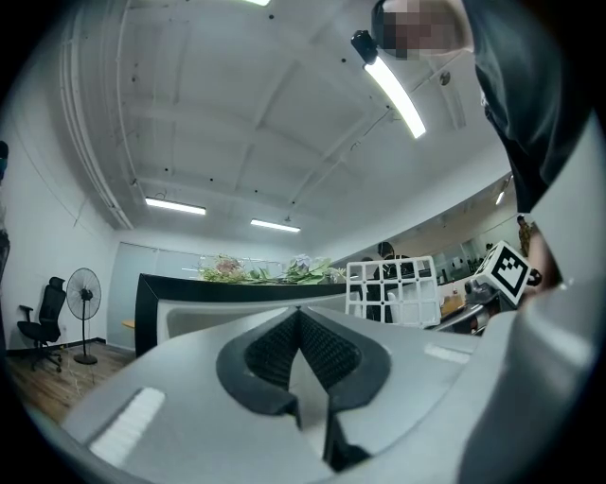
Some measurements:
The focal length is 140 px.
The 3D distance between the spot at pixel (295,151) and the spot at pixel (226,261) comes to 304 centimeters.
The spot at pixel (175,233) sits 319 centimeters from the camera.
The spot at pixel (320,268) appears at a camera distance of 39 centimeters.
